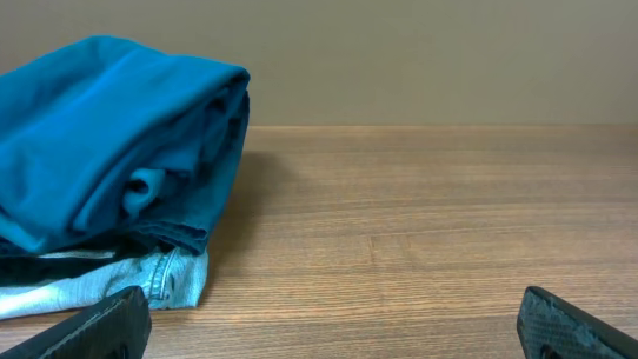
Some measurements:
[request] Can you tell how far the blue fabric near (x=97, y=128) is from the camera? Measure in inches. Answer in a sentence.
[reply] The blue fabric near (x=97, y=128) sits about 11.7 inches away.
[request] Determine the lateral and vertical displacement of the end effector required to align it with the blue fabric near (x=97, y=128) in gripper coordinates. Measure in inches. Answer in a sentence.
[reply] The alignment correction needed for the blue fabric near (x=97, y=128) in gripper coordinates is 7.4 inches left and 1.1 inches down.
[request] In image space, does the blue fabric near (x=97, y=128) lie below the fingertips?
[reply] No.
